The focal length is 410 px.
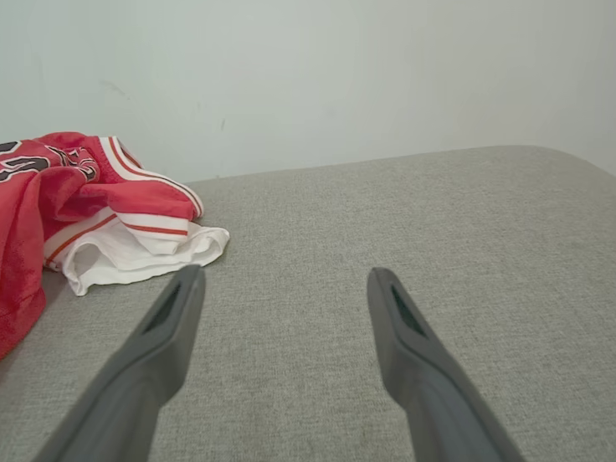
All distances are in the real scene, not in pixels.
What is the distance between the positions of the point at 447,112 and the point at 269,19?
324 mm

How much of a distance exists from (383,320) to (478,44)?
2.192 feet

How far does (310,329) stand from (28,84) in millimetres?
648

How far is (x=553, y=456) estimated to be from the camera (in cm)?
17.0

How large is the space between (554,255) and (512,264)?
0.031m

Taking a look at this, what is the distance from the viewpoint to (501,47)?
0.639 metres

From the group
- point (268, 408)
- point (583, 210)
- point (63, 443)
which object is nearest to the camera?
point (63, 443)

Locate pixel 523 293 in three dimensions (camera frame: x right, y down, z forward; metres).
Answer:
(0.125, 0.036, 0.246)

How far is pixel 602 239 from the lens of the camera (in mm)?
290

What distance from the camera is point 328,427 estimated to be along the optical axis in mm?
185

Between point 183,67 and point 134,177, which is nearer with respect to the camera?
point 134,177

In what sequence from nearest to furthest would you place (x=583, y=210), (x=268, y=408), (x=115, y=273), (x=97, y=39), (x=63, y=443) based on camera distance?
(x=63, y=443)
(x=268, y=408)
(x=115, y=273)
(x=583, y=210)
(x=97, y=39)

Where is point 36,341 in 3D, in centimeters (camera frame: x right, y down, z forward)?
(-15.9, 6.5, 23.2)

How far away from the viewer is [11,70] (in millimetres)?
598

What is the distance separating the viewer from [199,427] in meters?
0.187

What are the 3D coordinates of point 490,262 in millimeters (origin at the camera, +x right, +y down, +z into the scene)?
(117, 20, 272)

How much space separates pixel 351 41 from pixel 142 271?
0.496 m

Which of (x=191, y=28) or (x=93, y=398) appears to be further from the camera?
(x=191, y=28)

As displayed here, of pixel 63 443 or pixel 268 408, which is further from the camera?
pixel 268 408

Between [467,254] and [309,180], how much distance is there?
0.182 m

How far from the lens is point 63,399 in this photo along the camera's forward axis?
20.0 centimetres

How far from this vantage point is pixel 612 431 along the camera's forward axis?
0.177m

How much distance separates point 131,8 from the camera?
0.568 meters
